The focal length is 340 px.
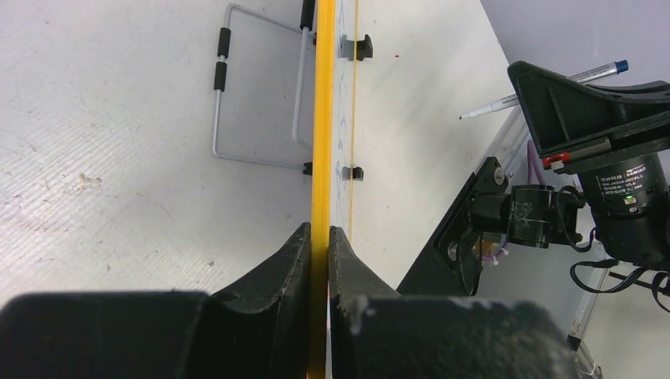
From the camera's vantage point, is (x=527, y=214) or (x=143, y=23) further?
(x=527, y=214)

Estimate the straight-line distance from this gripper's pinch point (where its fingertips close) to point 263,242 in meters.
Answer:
0.230

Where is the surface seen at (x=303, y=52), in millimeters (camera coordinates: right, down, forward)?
(-34, -158, 381)

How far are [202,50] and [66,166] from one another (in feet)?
0.511

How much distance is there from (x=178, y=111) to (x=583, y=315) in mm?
958

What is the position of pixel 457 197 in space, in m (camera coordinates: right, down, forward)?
(0.197, 0.006, 0.540)

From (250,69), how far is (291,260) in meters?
0.303

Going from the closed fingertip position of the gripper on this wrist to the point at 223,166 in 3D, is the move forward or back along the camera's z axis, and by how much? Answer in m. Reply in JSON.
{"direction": "forward", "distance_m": 0.192}

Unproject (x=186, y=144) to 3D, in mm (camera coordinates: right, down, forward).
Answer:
(-139, -46, 321)

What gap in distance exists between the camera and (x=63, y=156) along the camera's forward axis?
0.272 metres

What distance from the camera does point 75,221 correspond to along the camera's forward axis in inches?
10.91

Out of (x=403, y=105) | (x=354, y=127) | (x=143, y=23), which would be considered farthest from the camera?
(x=403, y=105)

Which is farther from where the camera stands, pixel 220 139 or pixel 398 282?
pixel 398 282

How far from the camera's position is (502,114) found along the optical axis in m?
0.598

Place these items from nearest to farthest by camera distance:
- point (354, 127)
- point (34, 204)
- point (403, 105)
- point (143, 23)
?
point (34, 204) → point (143, 23) → point (354, 127) → point (403, 105)

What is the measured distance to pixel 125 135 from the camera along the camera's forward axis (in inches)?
11.58

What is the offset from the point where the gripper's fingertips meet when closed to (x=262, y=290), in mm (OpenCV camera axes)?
(-11, 5, -71)

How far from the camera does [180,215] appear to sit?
321 mm

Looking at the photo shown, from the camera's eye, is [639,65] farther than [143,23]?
Yes

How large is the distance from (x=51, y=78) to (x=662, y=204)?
50.4 centimetres

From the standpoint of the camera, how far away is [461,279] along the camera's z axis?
538 millimetres

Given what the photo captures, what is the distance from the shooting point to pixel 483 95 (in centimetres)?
56.7

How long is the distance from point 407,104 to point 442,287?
0.278 meters

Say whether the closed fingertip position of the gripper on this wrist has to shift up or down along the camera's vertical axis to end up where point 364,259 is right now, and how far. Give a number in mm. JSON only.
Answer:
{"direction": "down", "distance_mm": 68}

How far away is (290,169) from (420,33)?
284 mm

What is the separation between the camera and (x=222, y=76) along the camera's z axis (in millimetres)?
335

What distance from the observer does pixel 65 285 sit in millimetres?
275
